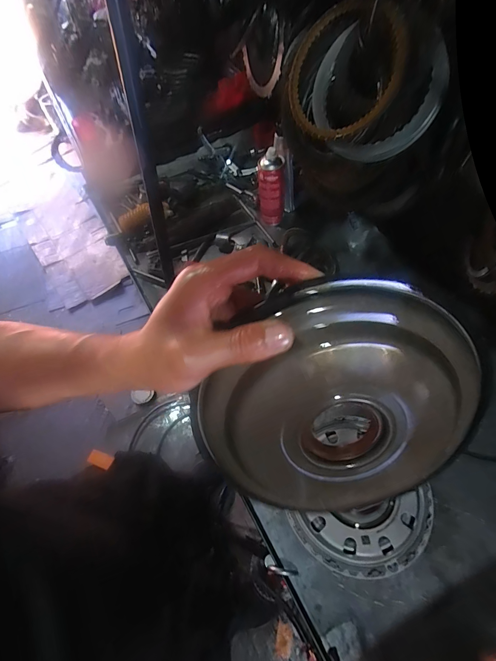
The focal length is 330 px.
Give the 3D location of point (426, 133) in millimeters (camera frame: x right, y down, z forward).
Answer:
(244, -270, 456)

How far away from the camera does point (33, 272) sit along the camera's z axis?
1.96 m

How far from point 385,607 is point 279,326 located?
501mm

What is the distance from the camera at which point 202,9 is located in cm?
80.0

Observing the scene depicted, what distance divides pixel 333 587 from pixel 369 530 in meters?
0.13

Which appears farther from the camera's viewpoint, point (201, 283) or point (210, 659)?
point (210, 659)

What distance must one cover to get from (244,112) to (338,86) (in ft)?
2.02

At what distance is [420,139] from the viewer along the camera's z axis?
461mm

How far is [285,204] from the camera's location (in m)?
0.88

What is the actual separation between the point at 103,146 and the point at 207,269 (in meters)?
1.18

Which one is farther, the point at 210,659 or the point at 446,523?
the point at 446,523

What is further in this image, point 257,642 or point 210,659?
point 257,642

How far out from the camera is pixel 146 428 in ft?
4.55

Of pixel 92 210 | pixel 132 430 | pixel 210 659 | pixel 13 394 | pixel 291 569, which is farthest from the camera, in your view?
pixel 92 210

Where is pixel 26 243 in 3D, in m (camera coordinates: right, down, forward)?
(-1.370, -0.538, 2.060)

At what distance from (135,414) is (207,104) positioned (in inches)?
47.08

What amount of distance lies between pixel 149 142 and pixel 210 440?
104.0 centimetres

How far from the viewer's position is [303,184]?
894mm

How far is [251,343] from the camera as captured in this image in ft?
0.70

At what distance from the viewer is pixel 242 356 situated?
0.704ft

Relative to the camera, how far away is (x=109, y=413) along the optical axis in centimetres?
142.5

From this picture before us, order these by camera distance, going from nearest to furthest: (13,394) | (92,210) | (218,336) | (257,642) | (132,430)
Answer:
(218,336) → (13,394) → (257,642) → (132,430) → (92,210)

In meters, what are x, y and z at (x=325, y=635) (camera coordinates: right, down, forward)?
(0.106, 0.415, 0.453)
